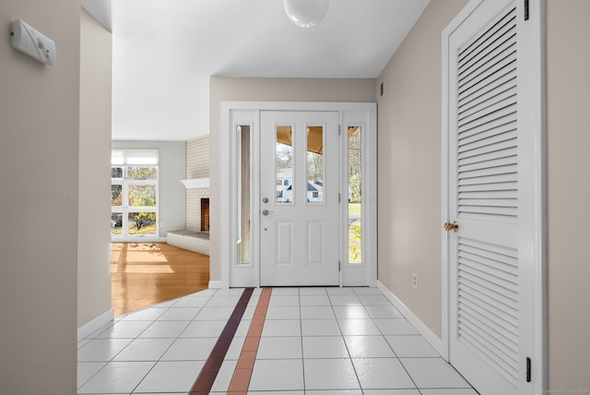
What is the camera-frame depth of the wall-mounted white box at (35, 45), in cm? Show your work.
Edge pixels: (10, 30), (55, 55)
True size across the line of sight ≈ 17.8 cm
Size in pixels = √((55 − 10)² + (55 − 30)²) = 51 px
Focal length ≈ 330 px
Depth = focal length × true size / size in pixels = 330 × 17.8 / 51 = 115.2 cm
